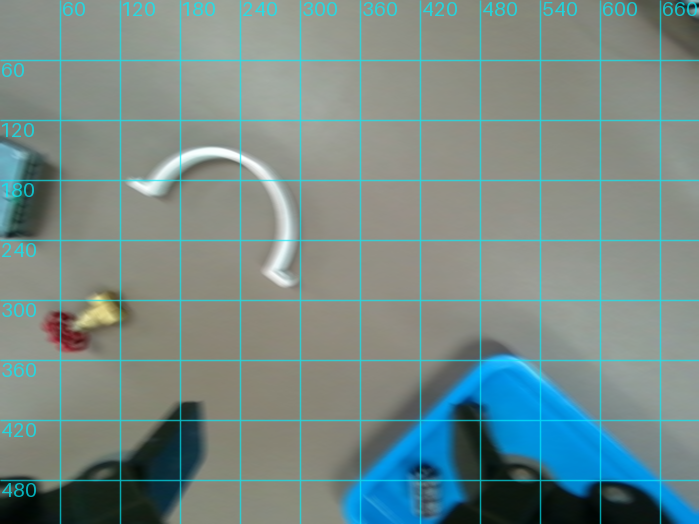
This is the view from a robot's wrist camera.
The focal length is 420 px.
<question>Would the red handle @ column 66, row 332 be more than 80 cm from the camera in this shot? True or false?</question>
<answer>false</answer>
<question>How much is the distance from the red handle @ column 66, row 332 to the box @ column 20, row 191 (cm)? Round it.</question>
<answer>16</answer>
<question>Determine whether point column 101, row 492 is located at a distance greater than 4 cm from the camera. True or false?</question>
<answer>true</answer>
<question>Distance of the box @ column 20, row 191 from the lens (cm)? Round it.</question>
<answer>45</answer>
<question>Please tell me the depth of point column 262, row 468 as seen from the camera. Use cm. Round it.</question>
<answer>50</answer>
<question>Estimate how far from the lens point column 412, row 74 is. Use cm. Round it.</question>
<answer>42</answer>
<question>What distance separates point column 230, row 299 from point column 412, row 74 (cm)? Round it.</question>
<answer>31</answer>
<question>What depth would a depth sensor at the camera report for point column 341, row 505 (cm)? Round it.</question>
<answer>49</answer>
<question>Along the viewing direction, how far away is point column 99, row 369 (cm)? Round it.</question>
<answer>50</answer>
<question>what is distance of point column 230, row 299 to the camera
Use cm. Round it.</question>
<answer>47</answer>
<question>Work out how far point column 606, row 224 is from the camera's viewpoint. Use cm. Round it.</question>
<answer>42</answer>
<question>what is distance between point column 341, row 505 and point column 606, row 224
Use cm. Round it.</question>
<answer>43</answer>
